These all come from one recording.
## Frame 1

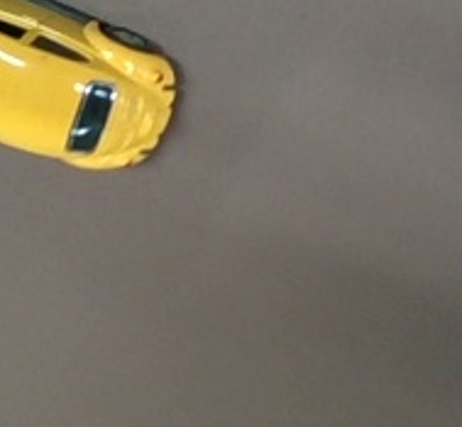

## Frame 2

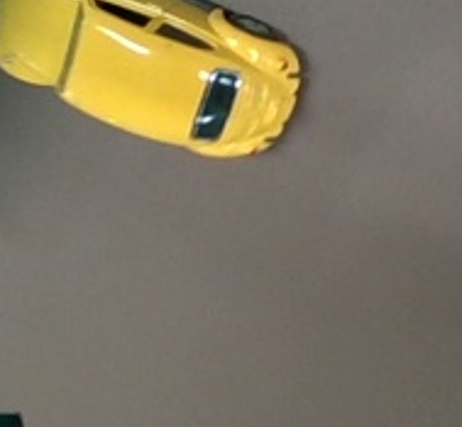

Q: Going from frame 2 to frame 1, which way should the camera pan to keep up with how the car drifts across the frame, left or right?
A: left
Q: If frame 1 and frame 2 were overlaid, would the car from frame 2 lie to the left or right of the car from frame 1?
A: right
